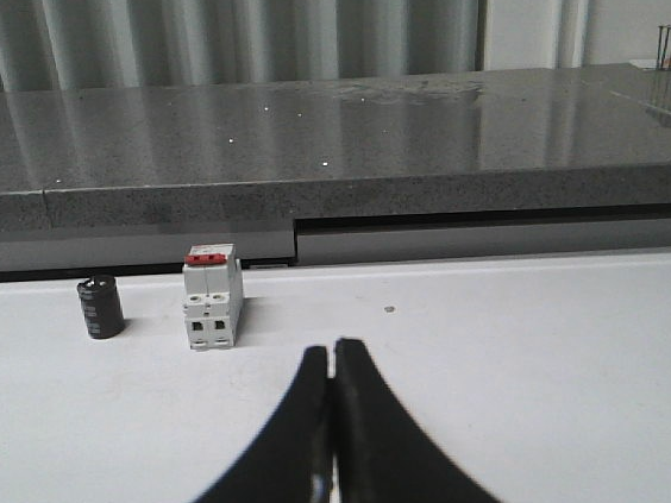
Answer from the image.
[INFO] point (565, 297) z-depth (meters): 0.522
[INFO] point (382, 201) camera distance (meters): 0.550
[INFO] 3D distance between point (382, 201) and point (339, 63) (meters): 0.590
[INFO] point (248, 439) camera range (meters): 0.382
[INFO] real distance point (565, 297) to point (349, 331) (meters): 0.195
